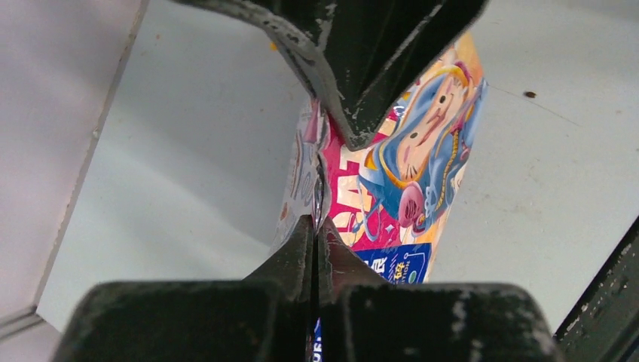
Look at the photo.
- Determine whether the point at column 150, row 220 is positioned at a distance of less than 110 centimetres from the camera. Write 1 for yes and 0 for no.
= 1
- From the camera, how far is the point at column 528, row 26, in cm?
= 36.6
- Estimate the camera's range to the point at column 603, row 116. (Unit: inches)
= 13.9
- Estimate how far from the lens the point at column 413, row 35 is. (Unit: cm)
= 10.5
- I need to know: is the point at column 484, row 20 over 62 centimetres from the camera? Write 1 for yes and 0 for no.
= 0
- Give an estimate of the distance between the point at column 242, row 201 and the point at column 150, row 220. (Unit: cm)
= 16.9
